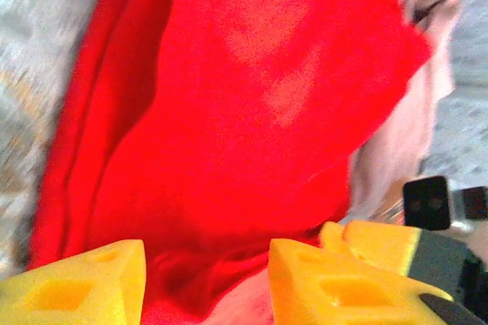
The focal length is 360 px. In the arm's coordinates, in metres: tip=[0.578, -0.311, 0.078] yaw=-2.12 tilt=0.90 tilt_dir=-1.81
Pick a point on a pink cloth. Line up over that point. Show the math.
Pink cloth: pixel (401, 142)
Going straight down, the gripper lands at: (100, 207)
Error right in the image: about 0.276 m
Error up in the image: about -0.027 m (measured parallel to the ground, though from here the point appears above the landing spot)
Image right, in the arm's axes = (cos(yaw), sin(yaw)) = (cos(-2.12), sin(-2.12)) = (-0.522, -0.853)
Image up, in the arm's axes = (-sin(yaw), cos(yaw)) = (0.853, -0.522)
Move = error right * image right + error up * image up = 0.276 * (-0.522, -0.853) + (-0.027) * (0.853, -0.522) = (-0.167, -0.221) m
Goal = tip + move = (0.578, -0.311) + (-0.167, -0.221) = (0.411, -0.532) m
Distance to move = sqrt((-0.167)^2 + (-0.221)^2) = 0.277 m
Lined up before the move (within 0.02 m)? 0.277 >= 0.02, so no
